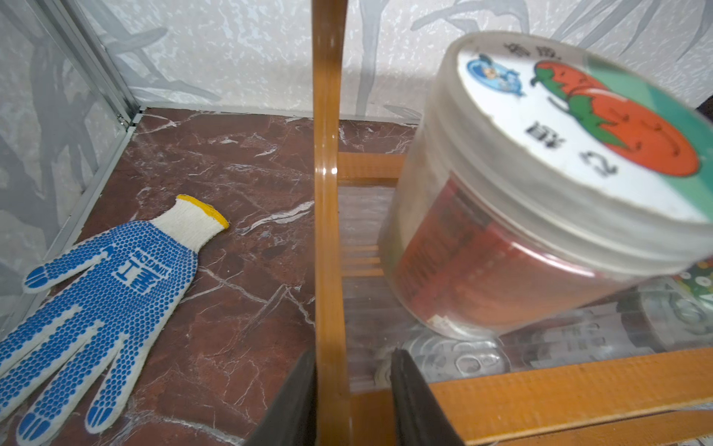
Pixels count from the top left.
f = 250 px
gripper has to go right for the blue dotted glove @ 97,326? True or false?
false
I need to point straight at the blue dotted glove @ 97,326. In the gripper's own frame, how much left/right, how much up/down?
left 23.4 cm, down 9.4 cm
